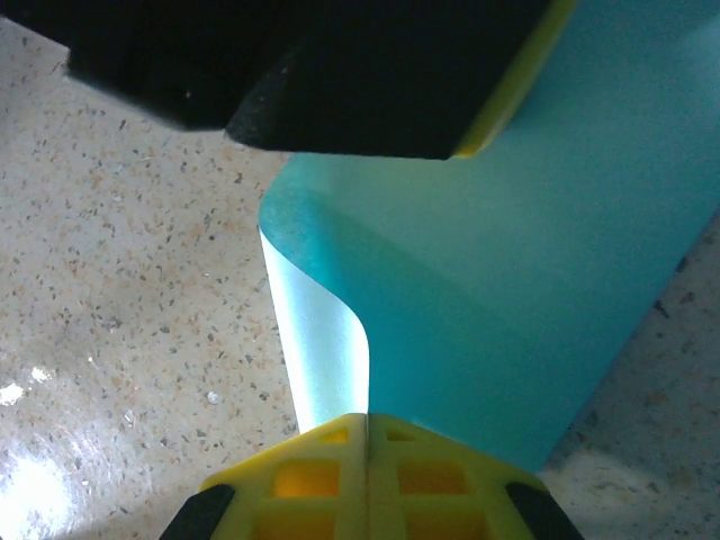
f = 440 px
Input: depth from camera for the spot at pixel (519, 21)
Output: 6.5 centimeters.
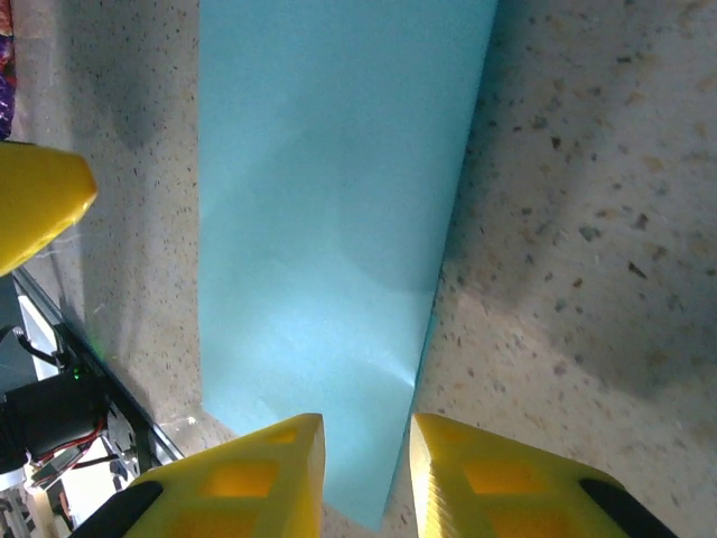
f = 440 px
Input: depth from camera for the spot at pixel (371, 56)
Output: 11.7 centimeters.
